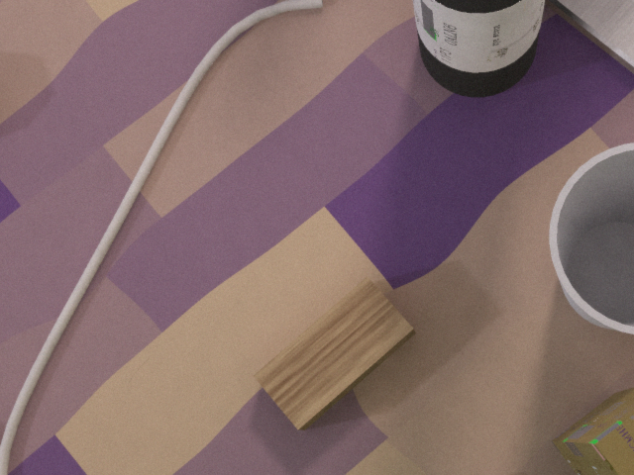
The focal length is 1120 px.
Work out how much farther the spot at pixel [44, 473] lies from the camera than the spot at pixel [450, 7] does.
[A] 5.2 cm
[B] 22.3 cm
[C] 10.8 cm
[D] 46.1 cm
[C] 10.8 cm
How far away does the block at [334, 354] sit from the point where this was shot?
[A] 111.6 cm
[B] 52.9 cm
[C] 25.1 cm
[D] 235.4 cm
[B] 52.9 cm
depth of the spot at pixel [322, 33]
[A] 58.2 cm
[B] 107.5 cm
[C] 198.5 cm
[A] 58.2 cm
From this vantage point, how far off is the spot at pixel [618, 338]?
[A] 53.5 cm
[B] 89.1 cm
[A] 53.5 cm
